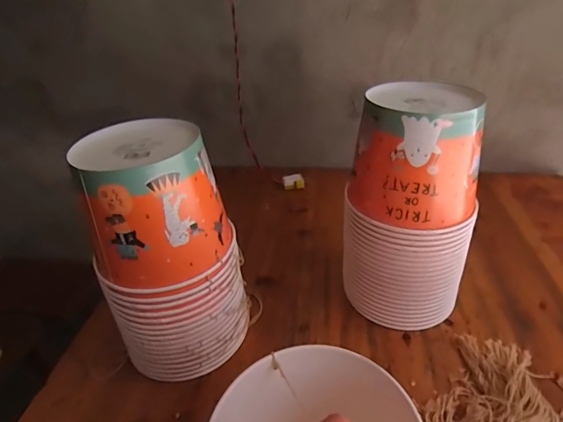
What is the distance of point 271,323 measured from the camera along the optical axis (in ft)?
1.82

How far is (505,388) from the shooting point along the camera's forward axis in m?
0.43

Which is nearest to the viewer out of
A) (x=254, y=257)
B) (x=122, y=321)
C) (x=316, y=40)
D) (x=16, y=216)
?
(x=122, y=321)

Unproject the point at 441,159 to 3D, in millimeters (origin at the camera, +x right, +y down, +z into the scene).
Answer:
(168, -54, 410)

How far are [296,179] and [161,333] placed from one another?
0.48 m

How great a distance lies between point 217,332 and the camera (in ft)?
1.55

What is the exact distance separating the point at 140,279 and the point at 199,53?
563mm

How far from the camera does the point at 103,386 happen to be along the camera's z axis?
471mm

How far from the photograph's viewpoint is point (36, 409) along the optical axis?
46.1 centimetres

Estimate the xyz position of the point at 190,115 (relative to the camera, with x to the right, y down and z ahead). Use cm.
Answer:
(-19.3, -20.2, 83.2)

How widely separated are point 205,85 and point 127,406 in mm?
617

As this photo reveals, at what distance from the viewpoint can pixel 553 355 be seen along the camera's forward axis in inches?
18.73

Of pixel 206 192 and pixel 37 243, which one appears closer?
pixel 206 192

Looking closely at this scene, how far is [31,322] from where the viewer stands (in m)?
0.89

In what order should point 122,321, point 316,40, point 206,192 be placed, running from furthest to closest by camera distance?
point 316,40, point 122,321, point 206,192

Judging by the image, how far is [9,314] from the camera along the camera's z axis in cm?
87.9

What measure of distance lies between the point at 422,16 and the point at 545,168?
0.42 m

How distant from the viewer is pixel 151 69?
0.76 m

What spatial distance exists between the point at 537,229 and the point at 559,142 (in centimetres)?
25.6

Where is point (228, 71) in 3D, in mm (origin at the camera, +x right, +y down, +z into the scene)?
(-114, -299, 840)

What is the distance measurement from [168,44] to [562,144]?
0.83 meters

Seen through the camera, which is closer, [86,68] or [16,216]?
[86,68]

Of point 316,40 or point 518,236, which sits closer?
point 518,236
